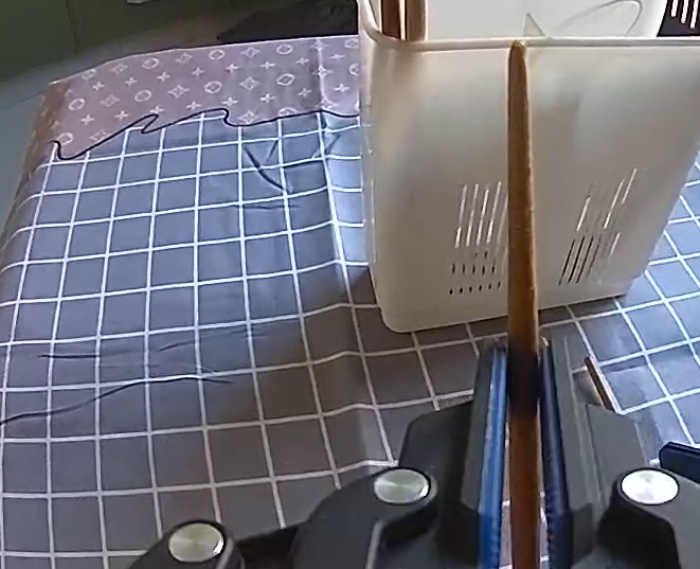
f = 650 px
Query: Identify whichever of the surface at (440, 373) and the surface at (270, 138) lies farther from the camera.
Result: the surface at (270, 138)
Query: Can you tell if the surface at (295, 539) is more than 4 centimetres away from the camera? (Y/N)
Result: Y
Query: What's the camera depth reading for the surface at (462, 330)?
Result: 30.9 centimetres
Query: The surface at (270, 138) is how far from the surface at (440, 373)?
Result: 19.1 centimetres
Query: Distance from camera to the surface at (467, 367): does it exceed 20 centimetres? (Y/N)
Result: Y
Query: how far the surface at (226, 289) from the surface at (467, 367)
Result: 12.6 centimetres
